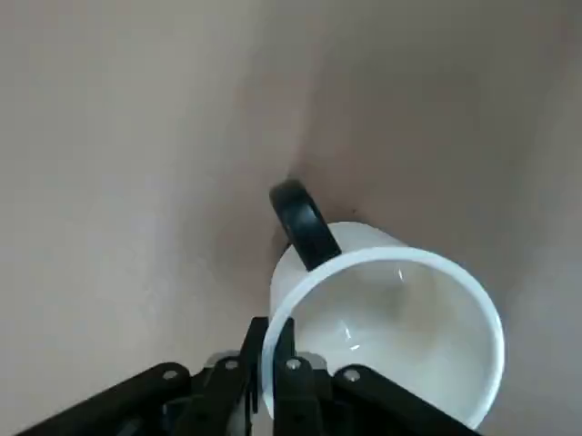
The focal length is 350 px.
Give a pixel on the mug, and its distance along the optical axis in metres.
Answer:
[387,327], 0.196 metres

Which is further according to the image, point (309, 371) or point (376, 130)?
point (376, 130)

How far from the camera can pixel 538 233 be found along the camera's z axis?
0.220 m

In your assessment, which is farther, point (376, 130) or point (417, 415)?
point (376, 130)

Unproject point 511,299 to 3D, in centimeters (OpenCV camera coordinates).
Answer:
(14.3, 5.0, 22.8)

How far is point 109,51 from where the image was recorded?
0.190m

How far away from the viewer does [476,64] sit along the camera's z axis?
7.81 inches

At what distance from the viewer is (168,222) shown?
21.0 centimetres

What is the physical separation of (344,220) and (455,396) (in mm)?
107

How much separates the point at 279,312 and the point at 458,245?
0.144 meters

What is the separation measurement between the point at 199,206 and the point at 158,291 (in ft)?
0.196

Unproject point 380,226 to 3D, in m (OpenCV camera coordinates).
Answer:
(0.054, 0.002, 0.215)

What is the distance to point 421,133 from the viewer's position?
0.672 ft

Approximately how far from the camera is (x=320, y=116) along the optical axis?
0.659 feet

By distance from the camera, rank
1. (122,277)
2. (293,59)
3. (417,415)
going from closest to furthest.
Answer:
(417,415), (293,59), (122,277)

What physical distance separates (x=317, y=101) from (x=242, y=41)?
0.052 m

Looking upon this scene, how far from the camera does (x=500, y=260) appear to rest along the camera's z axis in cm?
22.2

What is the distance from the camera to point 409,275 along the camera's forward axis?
190mm
